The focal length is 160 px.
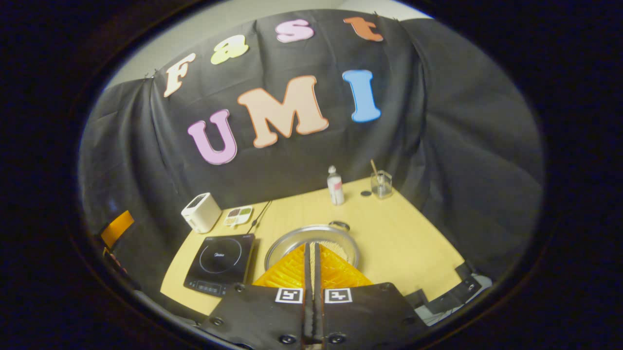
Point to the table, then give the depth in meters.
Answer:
(418, 243), 0.369 meters

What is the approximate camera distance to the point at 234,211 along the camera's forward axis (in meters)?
0.82

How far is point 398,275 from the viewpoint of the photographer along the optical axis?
11.65 inches

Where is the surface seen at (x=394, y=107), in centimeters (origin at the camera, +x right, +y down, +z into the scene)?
(45.8, -45.1, 68.8)

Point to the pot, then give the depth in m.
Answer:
(292,240), 0.493 m

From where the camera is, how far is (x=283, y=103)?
0.64 m

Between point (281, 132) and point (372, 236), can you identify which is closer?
point (372, 236)

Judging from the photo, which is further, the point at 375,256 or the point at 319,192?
the point at 319,192

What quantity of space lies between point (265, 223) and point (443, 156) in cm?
106.7

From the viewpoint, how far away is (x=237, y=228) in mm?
691

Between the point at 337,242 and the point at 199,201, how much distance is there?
2.699 feet

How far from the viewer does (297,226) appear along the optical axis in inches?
24.81

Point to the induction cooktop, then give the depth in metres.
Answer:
(221, 262), 0.417 metres

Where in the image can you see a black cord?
[254, 223]

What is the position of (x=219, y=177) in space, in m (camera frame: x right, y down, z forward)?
(-0.524, -0.012, 0.776)

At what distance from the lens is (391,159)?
84.3 cm

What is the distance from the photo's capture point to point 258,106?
62.6 cm

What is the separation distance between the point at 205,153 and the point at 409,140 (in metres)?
1.19

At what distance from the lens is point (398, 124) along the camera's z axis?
29.17 inches

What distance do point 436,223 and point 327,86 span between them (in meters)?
1.14

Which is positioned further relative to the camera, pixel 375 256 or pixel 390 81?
pixel 390 81
